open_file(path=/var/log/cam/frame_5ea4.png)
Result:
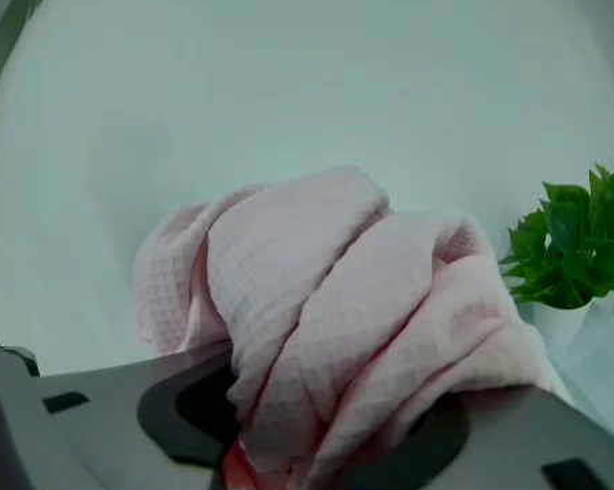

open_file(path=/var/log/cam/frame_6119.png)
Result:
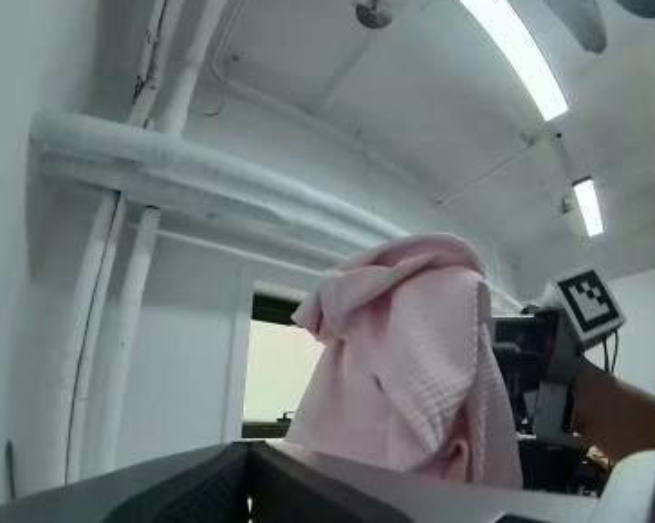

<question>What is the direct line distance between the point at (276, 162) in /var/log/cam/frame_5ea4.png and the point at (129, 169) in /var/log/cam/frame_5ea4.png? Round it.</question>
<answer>0.31 m</answer>
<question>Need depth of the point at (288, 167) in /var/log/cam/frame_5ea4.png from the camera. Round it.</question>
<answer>0.30 m</answer>
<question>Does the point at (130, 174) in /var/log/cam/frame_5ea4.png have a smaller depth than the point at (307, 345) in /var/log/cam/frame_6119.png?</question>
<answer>yep</answer>
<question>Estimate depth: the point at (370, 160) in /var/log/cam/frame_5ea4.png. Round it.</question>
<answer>0.29 m</answer>
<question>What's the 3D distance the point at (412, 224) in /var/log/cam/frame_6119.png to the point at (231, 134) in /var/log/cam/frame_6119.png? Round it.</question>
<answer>1.74 m</answer>
